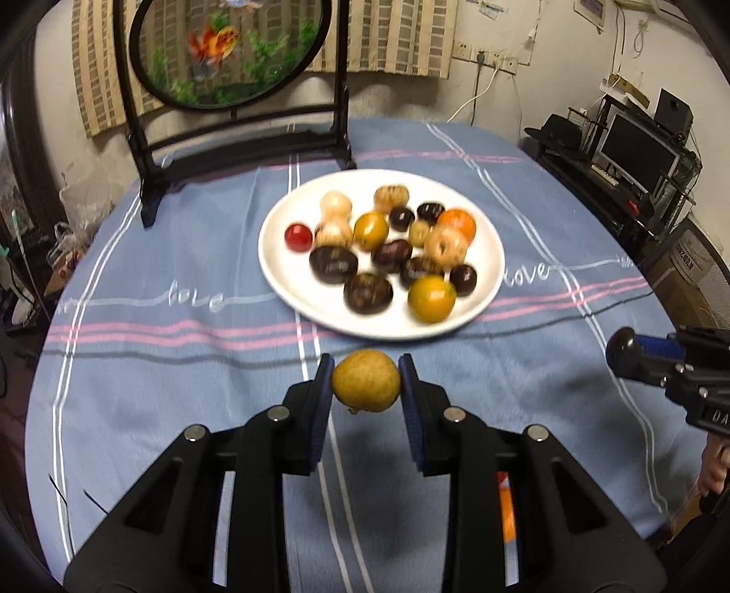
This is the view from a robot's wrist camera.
**Question:** Could you estimate how far the yellow-brown fruit at <366, 381> is from the camera? Reply in plain English.
**Answer:** I'd say 105 mm.

**Question:** How far into the scene is the white plate at <488, 242>, counting from the camera? Reply in plain English.
**Answer:** 290 mm or so.

**Question:** Pick the farther one: point <404, 253> or point <411, 491>. Reply in plain English.
**Answer:** Point <404, 253> is the more distant one.

**Question:** What distance separates point <498, 169> from the camera? Reply in plain English.
**Answer:** 442 mm from the camera.

**Question:** How far into the scene is the blue striped cloth at <159, 365>, counting from the camera? Reply in plain English.
**Answer:** I'd estimate 199 mm.

**Question:** Does point <429, 149> lie beyond 1000 mm of the camera? Reply YES or NO.
**Answer:** NO

